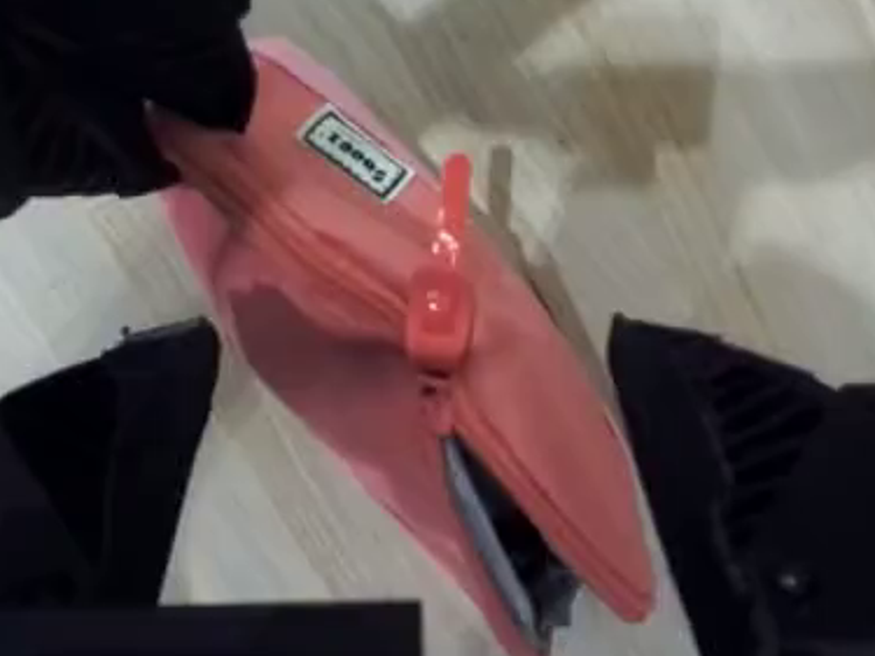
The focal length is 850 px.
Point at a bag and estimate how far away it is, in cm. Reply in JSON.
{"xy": [386, 323], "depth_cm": 23.8}
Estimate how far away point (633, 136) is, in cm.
29.9
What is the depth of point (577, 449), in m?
0.248
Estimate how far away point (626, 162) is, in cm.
30.1
